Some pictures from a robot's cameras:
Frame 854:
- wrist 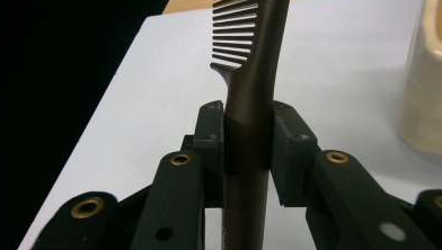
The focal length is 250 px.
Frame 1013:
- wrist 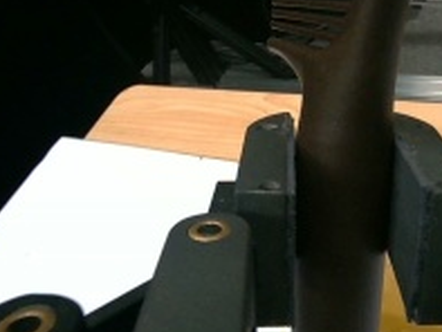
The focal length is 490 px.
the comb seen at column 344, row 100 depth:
4 in
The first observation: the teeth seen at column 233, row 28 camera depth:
4 in
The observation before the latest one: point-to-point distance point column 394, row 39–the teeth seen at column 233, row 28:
8 in
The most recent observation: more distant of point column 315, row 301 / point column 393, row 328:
point column 393, row 328
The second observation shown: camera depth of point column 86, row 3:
51 in
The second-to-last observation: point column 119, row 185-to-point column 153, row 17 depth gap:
5 in
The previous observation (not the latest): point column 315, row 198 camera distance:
3 in
